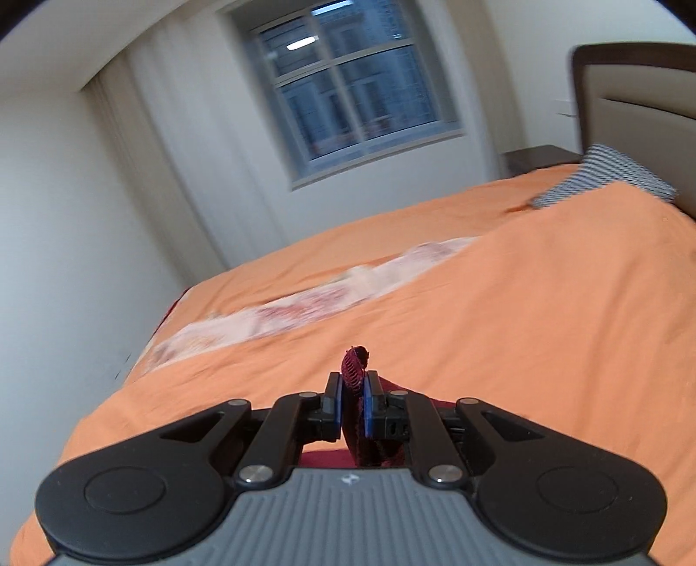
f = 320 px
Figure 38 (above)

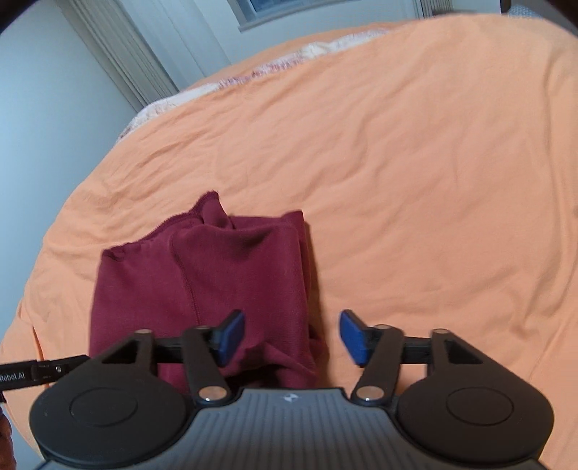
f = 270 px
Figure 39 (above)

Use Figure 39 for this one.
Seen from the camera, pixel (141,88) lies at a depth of 2.0m.
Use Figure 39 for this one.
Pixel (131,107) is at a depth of 2.1m.
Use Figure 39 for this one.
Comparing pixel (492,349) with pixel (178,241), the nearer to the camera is pixel (492,349).
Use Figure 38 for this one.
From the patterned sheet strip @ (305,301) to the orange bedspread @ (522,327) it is 0.5m.
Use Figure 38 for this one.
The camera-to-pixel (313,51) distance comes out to 2.4m.
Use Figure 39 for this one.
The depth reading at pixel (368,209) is 0.3m.
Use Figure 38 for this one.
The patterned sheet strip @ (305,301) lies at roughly 0.8m from the camera.
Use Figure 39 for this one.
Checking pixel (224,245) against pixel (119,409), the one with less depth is pixel (119,409).
